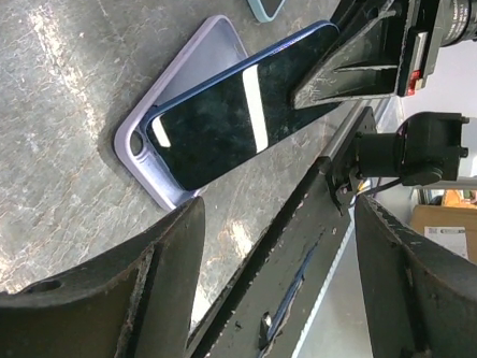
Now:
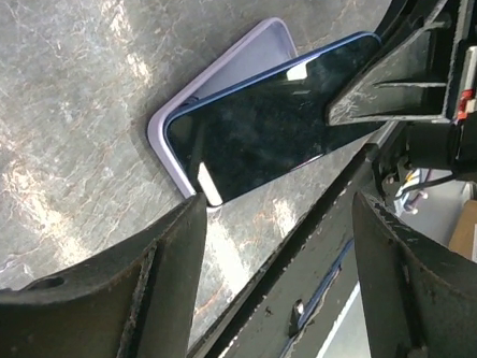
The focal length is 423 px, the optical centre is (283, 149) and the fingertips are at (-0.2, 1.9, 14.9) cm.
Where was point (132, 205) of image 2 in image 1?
[101, 230]
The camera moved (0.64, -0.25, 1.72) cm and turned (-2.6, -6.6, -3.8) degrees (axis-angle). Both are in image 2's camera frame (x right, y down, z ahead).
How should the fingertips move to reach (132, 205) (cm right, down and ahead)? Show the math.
Match in image 1: (101, 230)
Lens distortion: small
With the camera's turn undone = (101, 230) rotated by (2.6, 6.6, 3.8) degrees = (153, 197)
Shift in x = 153 − 132 = 21 px
Pixels from centre = 153 − 283 = -130 px
Depth = (focal length × move right − pixels from centre × move ahead) ÷ shift = (423 × 0.64 − (-130) × 1.72) ÷ 21 = (270.72 − (-223.6)) ÷ 21 = 494.32 ÷ 21 = 23.5 cm
Right of the camera = (x − centre x) × depth ÷ focal length = (132 − 283) × 23.5 ÷ 423 = -8.4 cm
Down from the camera = (y − centre y) × depth ÷ focal length = (205 − 149) × 23.5 ÷ 423 = 3.1 cm
Offset = (right, down, depth) − fingertips = (-8.4, 3.1, 23.5) − (-0.2, 1.9, 14.9) = (-8.2, 1.2, 8.6) cm
Between the fingers? no
